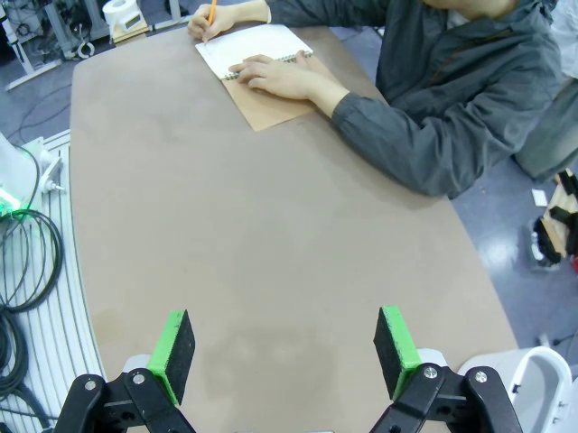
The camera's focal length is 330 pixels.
<question>What's the distance to point (411, 295) from the camera position? I need it in millimetres.</question>
<answer>445 mm, roughly.</answer>
<question>Please compute the straight-line distance between the notebook located at (257, 43) and point (472, 298). I need it in millimetres.</question>
<answer>Close to 636 mm.</answer>
<question>depth from camera for point (555, 280)
I need it in millimetres.</question>
<answer>It's 1484 mm away.</answer>
<question>Any idea how far point (262, 148) is from point (247, 176)? I need it in millimetres.</question>
<answer>It's about 58 mm.</answer>
<question>Which is the more faraway one, point (472, 298) or the notebook located at (257, 43)?</question>
<answer>Probably the notebook located at (257, 43).</answer>
<question>Out of point (247, 176) and point (518, 256), which is closer in?</question>
<answer>Point (247, 176) is the nearer one.</answer>
